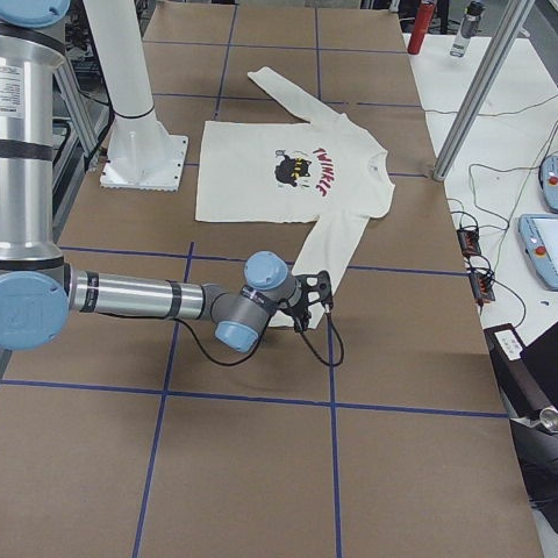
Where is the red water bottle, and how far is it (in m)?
(423, 19), 1.969 m
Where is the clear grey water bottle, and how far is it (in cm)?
(470, 22), 196.4 cm
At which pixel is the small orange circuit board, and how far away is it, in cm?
(467, 237), 138.1 cm
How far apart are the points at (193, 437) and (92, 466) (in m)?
0.22
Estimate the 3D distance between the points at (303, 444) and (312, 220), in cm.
66.0
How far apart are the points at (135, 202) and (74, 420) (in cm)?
69.0
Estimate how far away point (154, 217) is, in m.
1.34
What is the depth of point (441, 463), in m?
0.93
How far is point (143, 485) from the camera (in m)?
0.91
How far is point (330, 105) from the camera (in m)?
1.70
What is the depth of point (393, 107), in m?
1.68
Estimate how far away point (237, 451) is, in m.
0.95
